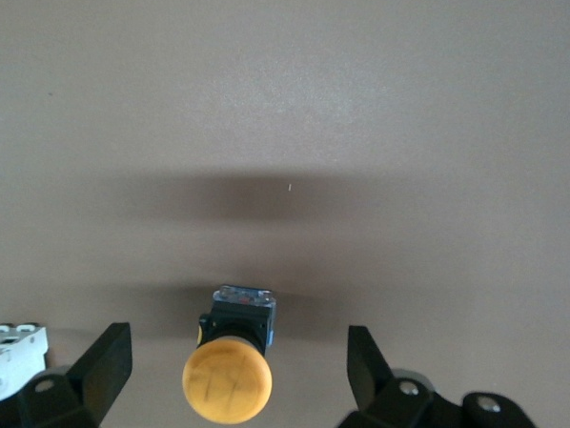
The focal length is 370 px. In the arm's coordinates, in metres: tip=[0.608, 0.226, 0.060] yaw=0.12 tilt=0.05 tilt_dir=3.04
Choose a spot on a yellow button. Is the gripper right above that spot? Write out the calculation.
Yellow button: pixel (226, 380)
Spot straight below the gripper: (243, 335)
Offset right in the picture: about -0.007 m
Offset up in the picture: about -0.016 m
Picture right, in the arm's axes = (cos(yaw), sin(yaw)) = (cos(0.12), sin(0.12)) = (0.993, 0.120)
Picture up, in the arm's axes = (-sin(yaw), cos(yaw)) = (-0.120, 0.993)
Move = offset right * picture right + offset up * picture up = -0.007 * (0.993, 0.120) + (-0.016) * (-0.120, 0.993) = (-0.005, -0.017) m
New position = tip + move = (0.608, 0.226) + (-0.005, -0.017) = (0.603, 0.209) m
Length of the move = sqrt((-0.005)^2 + (-0.017)^2) = 0.018 m
Lined up (within 0.02 m)? 0.018 < 0.02, so yes
